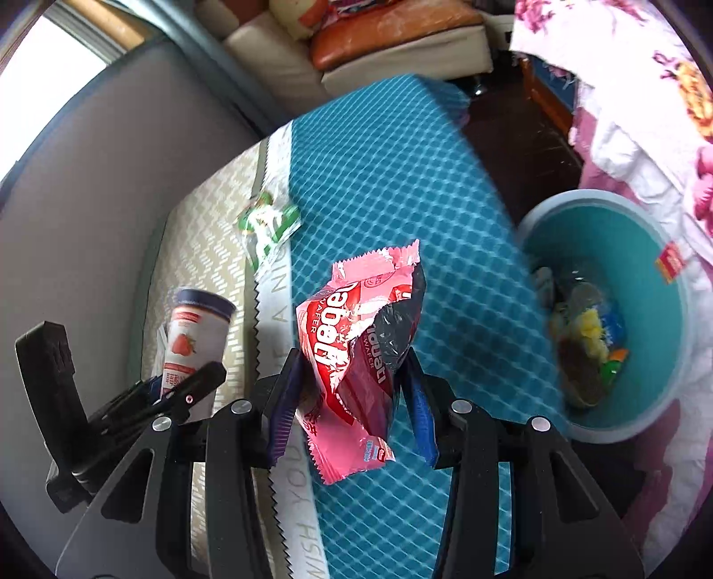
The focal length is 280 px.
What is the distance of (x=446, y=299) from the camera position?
0.174m

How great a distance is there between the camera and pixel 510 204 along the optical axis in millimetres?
704

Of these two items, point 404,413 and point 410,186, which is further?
point 410,186

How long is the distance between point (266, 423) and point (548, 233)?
0.293 m

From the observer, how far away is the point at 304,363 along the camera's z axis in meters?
0.106

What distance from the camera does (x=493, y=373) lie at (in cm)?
14.4

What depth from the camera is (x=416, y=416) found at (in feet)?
0.274

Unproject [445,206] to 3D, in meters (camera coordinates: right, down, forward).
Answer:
(0.072, -0.062, 0.196)

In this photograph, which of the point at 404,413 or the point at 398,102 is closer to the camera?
the point at 404,413

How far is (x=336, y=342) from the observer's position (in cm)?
9.1

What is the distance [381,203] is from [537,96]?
74.6cm

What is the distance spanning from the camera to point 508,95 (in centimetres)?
80.0

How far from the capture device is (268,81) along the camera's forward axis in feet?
2.434

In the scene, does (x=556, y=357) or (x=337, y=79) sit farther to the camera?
(x=337, y=79)

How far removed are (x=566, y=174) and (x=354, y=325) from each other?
92.5 cm

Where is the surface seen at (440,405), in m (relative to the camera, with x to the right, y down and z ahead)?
(0.027, 0.037, 0.077)

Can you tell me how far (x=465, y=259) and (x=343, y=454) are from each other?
0.144 m
